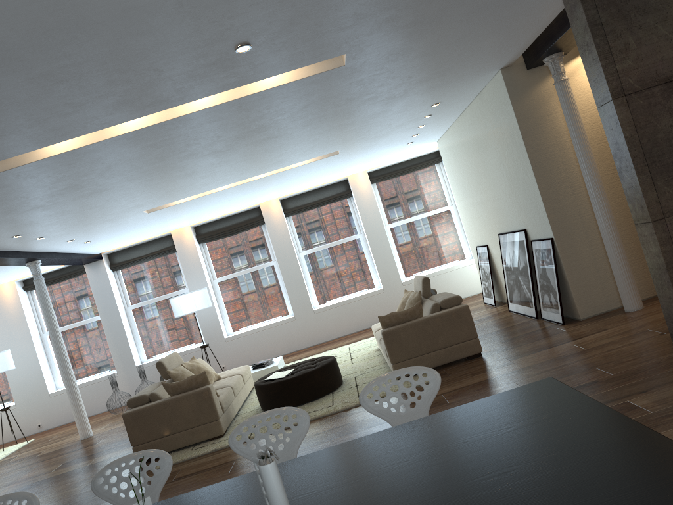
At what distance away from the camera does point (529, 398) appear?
2.29 m

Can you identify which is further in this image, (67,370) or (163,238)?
(163,238)

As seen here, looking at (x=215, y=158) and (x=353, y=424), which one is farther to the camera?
(x=215, y=158)

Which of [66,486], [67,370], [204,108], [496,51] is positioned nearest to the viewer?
[204,108]

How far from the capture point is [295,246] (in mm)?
11908

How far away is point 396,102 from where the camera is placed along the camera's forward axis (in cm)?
669

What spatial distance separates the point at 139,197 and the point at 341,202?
5248mm

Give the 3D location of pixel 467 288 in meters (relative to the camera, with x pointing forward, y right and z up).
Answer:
(11.59, 2.61, -0.73)

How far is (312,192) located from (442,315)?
20.0 feet

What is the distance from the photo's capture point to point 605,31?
15.0 feet

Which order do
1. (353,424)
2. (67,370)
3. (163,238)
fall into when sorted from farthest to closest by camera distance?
(163,238), (67,370), (353,424)

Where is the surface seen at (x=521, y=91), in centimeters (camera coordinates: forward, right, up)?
(663, 211, 183)

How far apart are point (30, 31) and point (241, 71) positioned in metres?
1.62

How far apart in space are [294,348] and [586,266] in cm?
640

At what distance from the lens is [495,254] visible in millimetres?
9166

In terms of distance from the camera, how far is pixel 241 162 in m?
7.23

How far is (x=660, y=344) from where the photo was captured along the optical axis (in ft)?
15.9

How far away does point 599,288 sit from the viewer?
6.60 meters

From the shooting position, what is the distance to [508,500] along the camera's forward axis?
1544 mm

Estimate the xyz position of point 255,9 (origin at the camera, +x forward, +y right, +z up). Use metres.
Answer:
(3.36, -0.46, 1.40)

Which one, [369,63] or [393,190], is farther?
[393,190]

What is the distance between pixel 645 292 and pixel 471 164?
129 inches

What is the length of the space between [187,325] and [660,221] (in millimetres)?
9349
